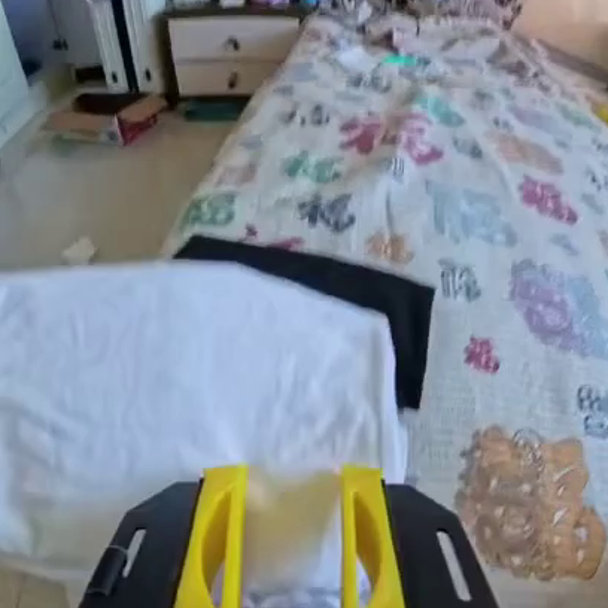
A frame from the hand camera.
Input: How far does the spot at column 30, row 169 lie from the point of view of this shot in mm? Roughly is fine. Answer in a sentence.
Output: The depth is 1571 millimetres.
Input: Is it more than 490 millimetres from the camera to the spot at column 395, row 173?
Output: yes
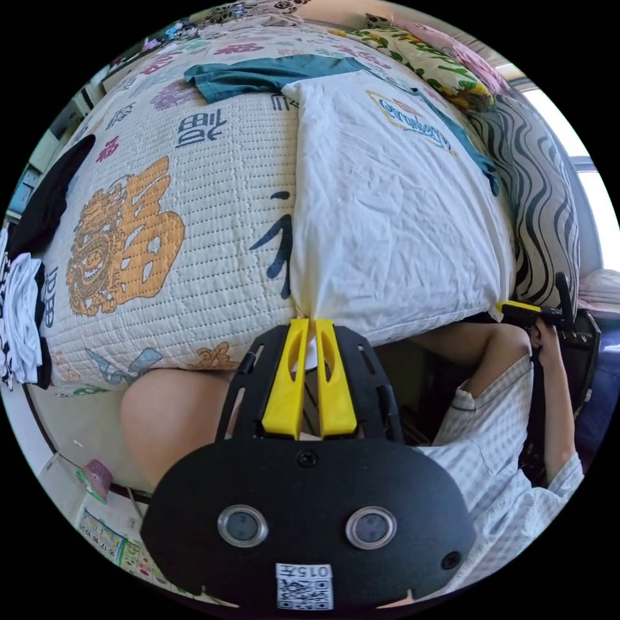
Input: How far does the spot at column 167, row 219 lie from the point of view of this shot in mm? Roughly is fine. Answer in a sentence.
Output: The depth is 126 millimetres.
Input: Is it more than 190 millimetres from the camera to the spot at column 335, row 380?
Output: no
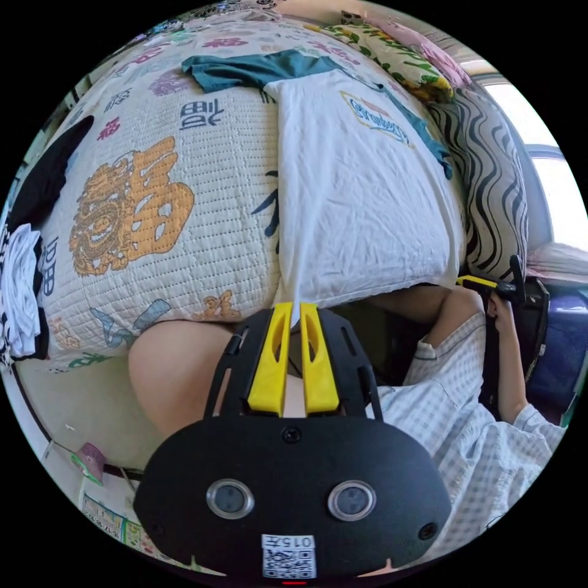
Input: How far does the spot at column 263, row 183 lie from the point of view of this shot in mm? Roughly is fine. Answer in a sentence.
Output: The depth is 174 millimetres.
Input: Is it more than 100 millimetres from the camera to the spot at column 166, row 271?
Output: yes
